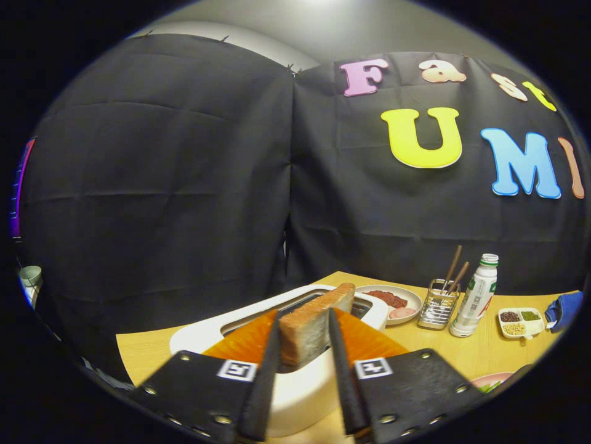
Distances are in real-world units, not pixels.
What is the direct line distance between pixel [272, 211] and pixel [213, 277]? 33.9 cm.
Where along the depth axis is pixel [414, 260], counting from the camera? 51.9 cm.
Camera distance of pixel [233, 245]? 62.8 cm.
Is pixel [257, 117] more than 100 cm from where the picture was taken? Nope.
Along the viewing direction, how far away is pixel [261, 219]? 69.9 cm.
Quick one: depth of pixel [213, 277]? 58.2 cm.
Who is nearer to the camera, pixel [469, 275] or pixel [272, 211]? Pixel [469, 275].
What's the as-the-crow-flies distance from pixel [414, 260] to pixel [469, 275]? 20.7 cm.
